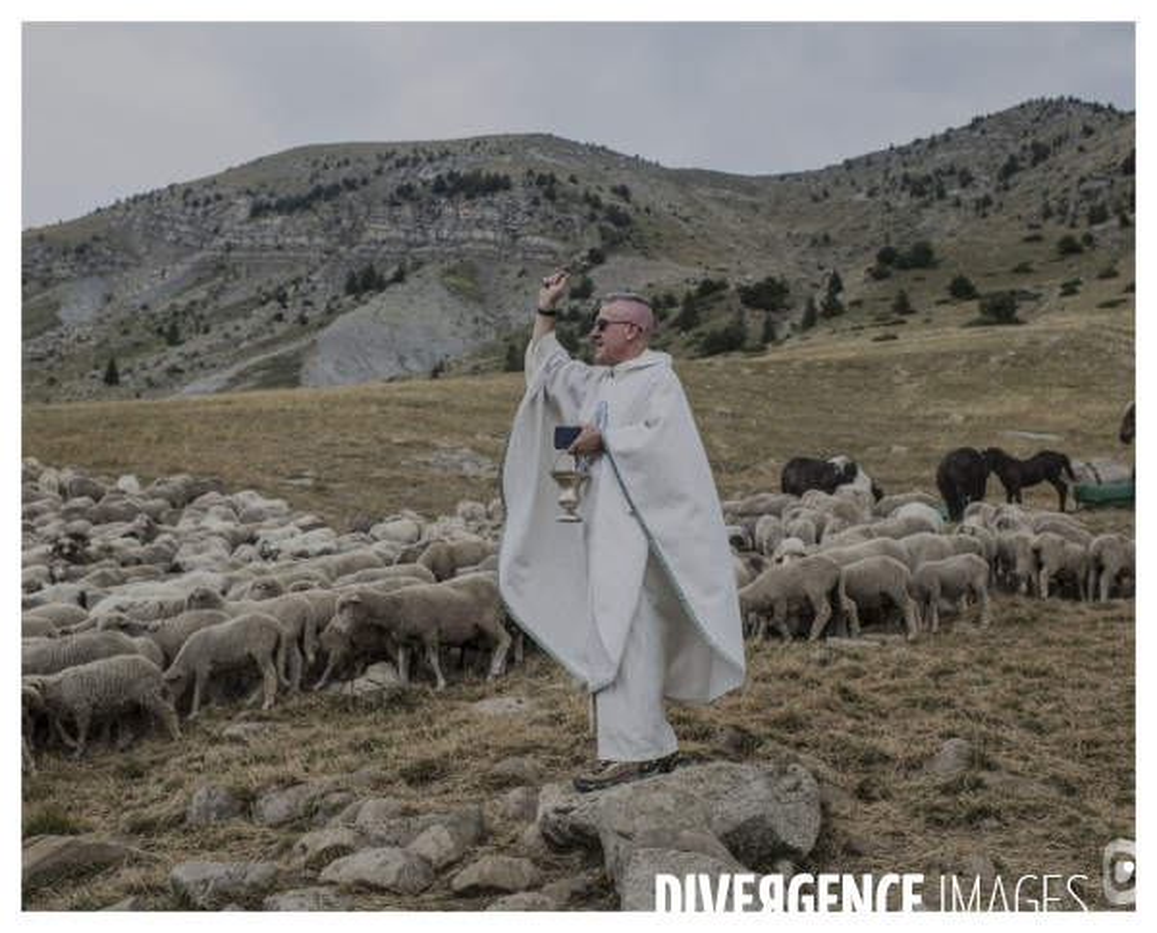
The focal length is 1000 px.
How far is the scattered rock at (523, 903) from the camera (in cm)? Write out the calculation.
Opposite edges: (487, 906), (561, 906)
Real size ≈ 32.2 cm
Apparent size = 561 - 487 = 74 px
Depth = focal length · real size / apparent size = 1000 · 32.2 / 74 = 435.1 cm
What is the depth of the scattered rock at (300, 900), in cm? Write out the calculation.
Opposite edges: (262, 904), (348, 905)
Real size ≈ 37.4 cm
Apparent size = √((348 - 262)² + (905 - 904)²) = 86 px
Depth = focal length · real size / apparent size = 1000 · 37.4 / 86 = 434.9 cm
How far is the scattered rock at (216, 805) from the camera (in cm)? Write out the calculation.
Opposite edges: (188, 807), (239, 807)
Real size ≈ 29.8 cm
Apparent size = 239 - 188 = 51 px
Depth = focal length · real size / apparent size = 1000 · 29.8 / 51 = 584.3 cm
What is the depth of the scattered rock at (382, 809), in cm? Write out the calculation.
Opposite edges: (356, 812), (406, 805)
Real size ≈ 27.4 cm
Apparent size = √((406 - 356)² + (812 - 805)²) = 50 px
Depth = focal length · real size / apparent size = 1000 · 27.4 / 50 = 548.0 cm
